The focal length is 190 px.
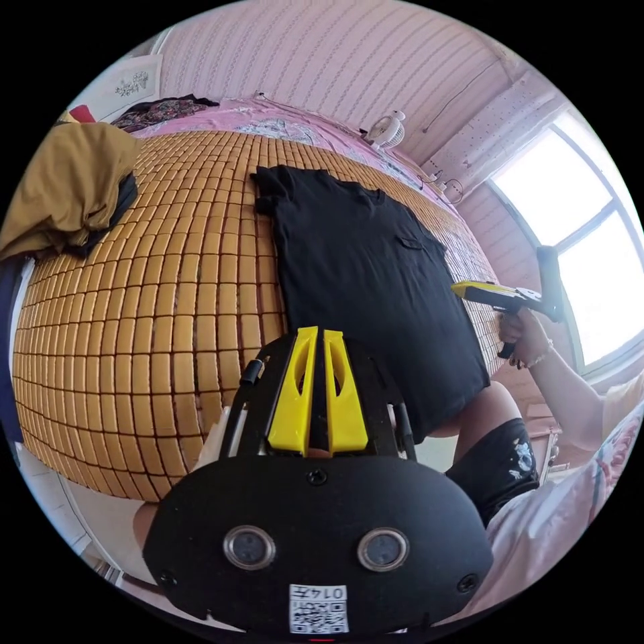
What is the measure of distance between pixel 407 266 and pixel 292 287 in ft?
0.845

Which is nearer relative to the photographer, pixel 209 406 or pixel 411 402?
pixel 209 406

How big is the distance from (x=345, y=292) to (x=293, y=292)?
0.241ft

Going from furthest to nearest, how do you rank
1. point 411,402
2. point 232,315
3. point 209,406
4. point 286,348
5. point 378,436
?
point 411,402 → point 232,315 → point 209,406 → point 286,348 → point 378,436

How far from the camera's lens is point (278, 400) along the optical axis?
74mm

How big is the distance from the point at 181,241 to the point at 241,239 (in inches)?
3.18

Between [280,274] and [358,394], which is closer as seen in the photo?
[358,394]

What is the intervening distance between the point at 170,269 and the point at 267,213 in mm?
167

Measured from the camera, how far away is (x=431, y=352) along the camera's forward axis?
11.18 inches

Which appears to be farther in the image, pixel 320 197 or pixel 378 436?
pixel 320 197

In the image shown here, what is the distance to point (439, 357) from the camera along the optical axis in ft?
0.951

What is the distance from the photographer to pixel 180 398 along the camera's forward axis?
0.442 ft

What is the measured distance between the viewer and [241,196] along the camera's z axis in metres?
0.251

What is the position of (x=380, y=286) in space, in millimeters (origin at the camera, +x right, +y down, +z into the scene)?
(88, -66, 288)

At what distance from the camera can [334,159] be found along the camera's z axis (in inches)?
17.86

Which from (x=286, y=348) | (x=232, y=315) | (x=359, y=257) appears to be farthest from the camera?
(x=359, y=257)

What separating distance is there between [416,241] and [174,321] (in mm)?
511

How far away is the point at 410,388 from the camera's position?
9.48 inches

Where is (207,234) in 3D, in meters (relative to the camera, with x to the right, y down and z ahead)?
(-0.153, -0.122, 0.200)

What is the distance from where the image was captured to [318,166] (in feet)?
1.295

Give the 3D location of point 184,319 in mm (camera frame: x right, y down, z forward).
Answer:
(-144, -9, 161)

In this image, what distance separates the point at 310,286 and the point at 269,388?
17.0 centimetres

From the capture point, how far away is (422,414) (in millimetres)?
237
